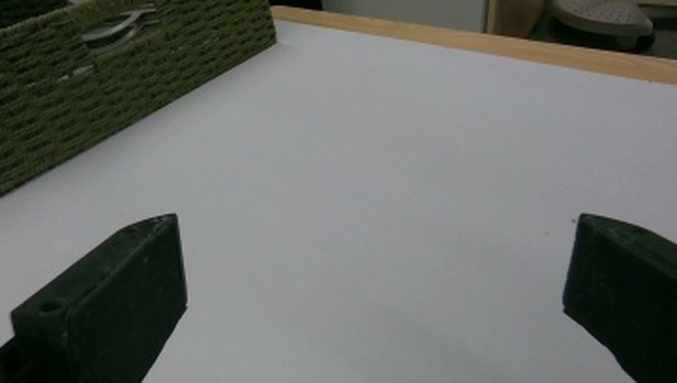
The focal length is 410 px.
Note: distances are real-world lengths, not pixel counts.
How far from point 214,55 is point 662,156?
0.451 metres

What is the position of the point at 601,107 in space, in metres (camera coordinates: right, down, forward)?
(0.224, -0.071, 0.348)

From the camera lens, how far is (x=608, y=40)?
166.9 cm

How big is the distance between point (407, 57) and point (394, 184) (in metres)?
0.219

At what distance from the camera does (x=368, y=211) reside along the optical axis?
11.59 inches

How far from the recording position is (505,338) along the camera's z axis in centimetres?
21.0

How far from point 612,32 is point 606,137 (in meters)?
1.631

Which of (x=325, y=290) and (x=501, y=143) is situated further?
(x=501, y=143)

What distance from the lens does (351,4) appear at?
1.725m

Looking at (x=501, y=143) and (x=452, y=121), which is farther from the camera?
(x=452, y=121)

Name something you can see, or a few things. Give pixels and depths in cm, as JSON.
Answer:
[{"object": "white tabletop", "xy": [362, 166], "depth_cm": 33.5}]

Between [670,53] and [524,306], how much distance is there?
1.854 metres

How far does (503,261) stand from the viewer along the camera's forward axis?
246 millimetres

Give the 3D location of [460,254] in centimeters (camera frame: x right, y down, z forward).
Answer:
(7.6, 3.9, 25.5)

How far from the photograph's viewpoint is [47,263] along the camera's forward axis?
0.980 feet

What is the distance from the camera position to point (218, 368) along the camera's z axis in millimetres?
219

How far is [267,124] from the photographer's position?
403 mm

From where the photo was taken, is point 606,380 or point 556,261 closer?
point 606,380
